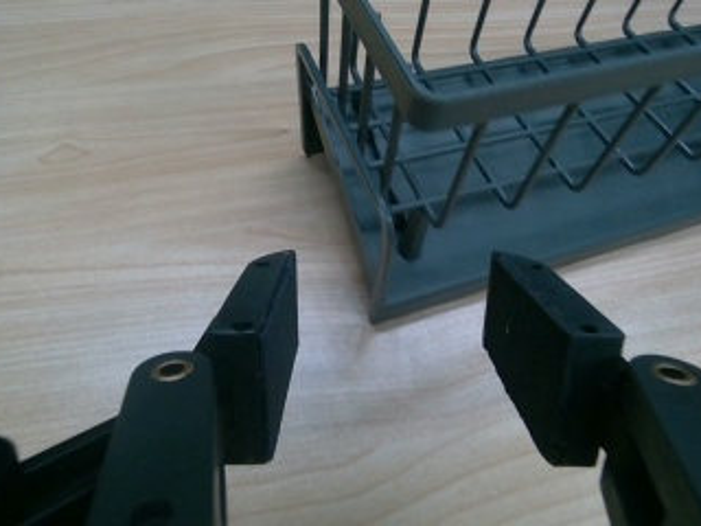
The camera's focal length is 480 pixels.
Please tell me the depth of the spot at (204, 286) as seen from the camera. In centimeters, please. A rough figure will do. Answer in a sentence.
Relative to the camera, the spot at (204, 286) sits at a depth of 18 centimeters.

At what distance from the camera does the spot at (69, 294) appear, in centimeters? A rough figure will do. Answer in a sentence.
The spot at (69, 294) is at a depth of 18 centimeters.

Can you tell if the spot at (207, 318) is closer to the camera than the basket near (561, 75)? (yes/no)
No

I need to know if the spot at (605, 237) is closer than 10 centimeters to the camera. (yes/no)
No

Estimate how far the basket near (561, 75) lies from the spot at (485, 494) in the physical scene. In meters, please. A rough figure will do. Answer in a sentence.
The segment joining the spot at (485, 494) and the basket near (561, 75) has a length of 0.13 meters.

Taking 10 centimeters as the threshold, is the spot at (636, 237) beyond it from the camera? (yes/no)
Yes

